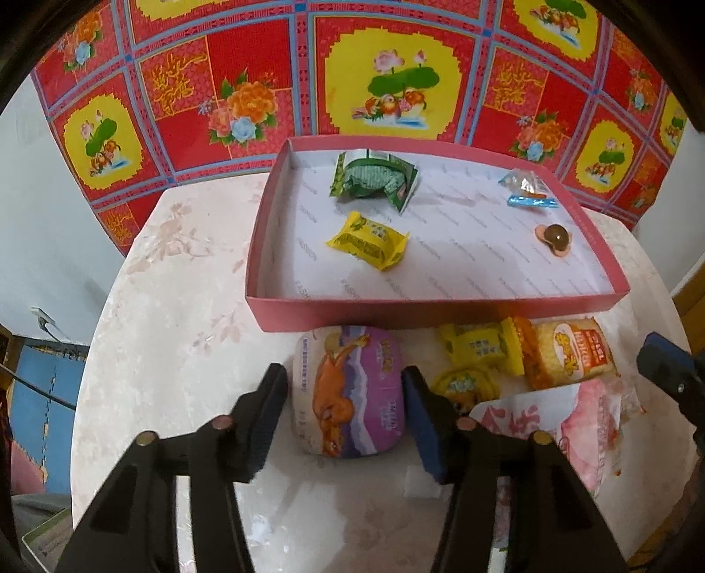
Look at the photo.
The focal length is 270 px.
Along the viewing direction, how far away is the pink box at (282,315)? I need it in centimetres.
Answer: approximately 12.3 cm
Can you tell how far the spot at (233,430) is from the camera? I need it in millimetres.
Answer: approximately 72 mm
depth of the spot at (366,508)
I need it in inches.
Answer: approximately 3.6 in
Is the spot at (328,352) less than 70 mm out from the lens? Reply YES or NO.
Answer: NO
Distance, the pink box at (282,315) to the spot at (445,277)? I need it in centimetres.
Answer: approximately 10.2 cm
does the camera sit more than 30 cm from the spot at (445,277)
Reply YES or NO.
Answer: NO
